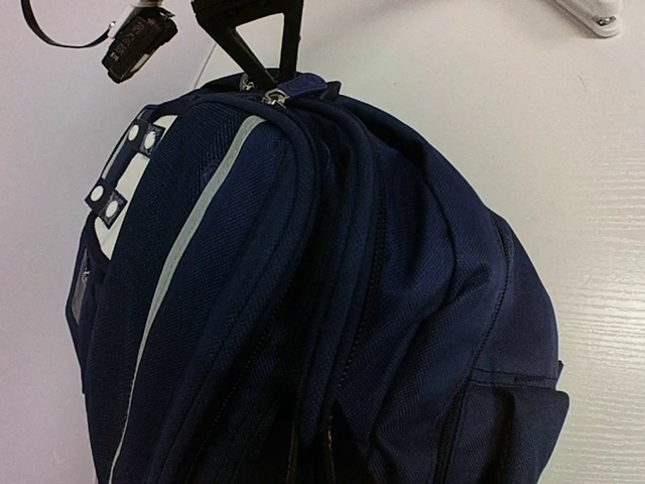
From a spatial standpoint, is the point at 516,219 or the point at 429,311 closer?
the point at 429,311

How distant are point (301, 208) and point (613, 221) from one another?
0.193 m

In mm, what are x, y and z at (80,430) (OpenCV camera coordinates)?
(-403, 335, 431)

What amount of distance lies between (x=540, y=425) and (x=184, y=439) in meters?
0.135

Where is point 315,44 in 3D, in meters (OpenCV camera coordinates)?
(0.003, -0.235, 0.379)

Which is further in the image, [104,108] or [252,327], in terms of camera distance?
[104,108]

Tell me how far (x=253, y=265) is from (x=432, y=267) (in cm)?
5.8

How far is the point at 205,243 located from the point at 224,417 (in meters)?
0.061

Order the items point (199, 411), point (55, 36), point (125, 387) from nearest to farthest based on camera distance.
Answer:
point (199, 411) → point (125, 387) → point (55, 36)

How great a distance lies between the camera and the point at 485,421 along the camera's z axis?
0.103 meters

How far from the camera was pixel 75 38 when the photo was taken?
1.307 feet

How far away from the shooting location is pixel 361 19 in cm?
34.5

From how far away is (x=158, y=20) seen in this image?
168 mm

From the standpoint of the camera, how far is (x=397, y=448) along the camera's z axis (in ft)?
0.319

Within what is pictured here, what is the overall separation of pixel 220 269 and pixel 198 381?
38 mm

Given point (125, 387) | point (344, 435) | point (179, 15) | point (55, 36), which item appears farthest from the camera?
point (179, 15)

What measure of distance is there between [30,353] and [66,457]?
20.8 cm

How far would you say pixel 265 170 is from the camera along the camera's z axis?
0.397 ft

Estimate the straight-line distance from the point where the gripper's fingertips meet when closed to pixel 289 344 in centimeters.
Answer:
2.1

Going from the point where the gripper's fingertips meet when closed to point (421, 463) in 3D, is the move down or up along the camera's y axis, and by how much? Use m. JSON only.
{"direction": "down", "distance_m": 0.027}

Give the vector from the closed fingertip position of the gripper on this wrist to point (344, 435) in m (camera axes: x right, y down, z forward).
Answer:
(0.007, -0.005, -0.023)

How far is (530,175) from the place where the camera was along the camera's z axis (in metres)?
0.197

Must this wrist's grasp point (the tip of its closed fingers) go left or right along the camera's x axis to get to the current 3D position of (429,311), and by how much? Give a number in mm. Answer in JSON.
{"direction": "right", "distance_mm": 37}

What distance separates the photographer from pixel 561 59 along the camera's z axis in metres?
0.196

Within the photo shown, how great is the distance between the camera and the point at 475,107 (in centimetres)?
23.5

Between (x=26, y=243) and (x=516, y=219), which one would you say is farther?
(x=26, y=243)

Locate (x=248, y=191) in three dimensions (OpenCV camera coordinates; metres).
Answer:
(-0.023, -0.016, 0.119)
